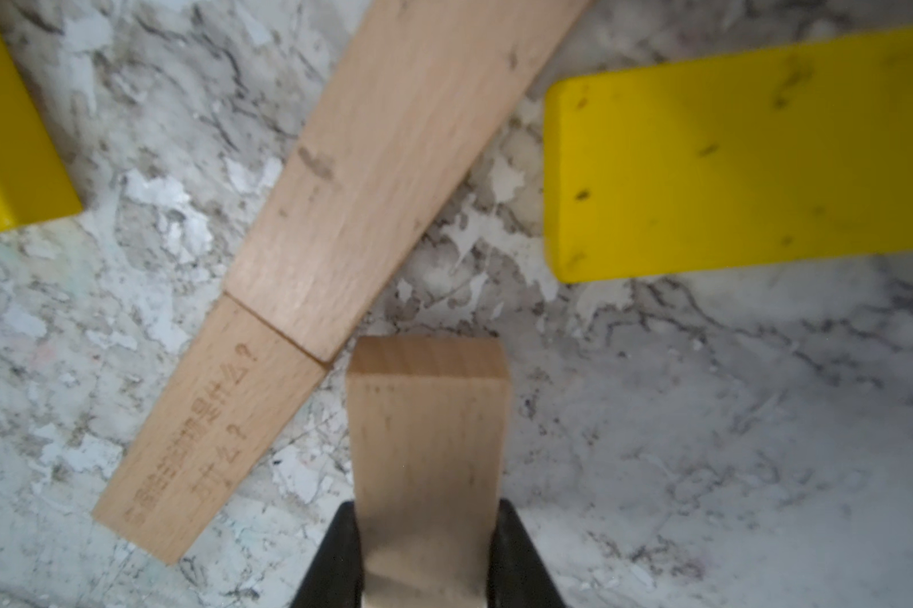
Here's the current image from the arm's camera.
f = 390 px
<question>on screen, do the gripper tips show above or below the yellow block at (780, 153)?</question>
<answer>below</answer>
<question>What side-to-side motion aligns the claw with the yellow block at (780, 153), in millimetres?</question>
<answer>55 mm to the right</answer>
